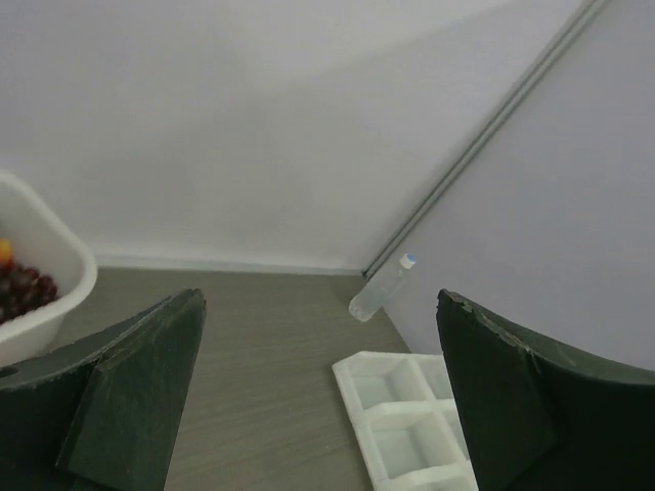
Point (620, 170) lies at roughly 76 cm from the camera.
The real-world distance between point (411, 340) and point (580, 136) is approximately 61 cm.
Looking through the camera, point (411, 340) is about 107 cm away.
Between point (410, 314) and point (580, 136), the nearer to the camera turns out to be point (580, 136).
